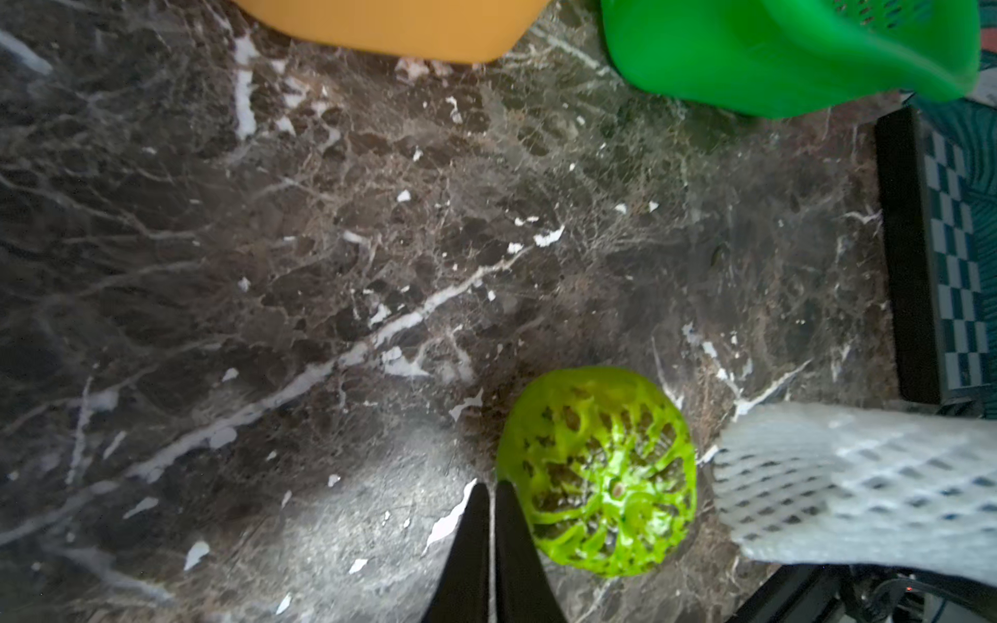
What's the actual width across the green basket? In mm, please. 70 mm.
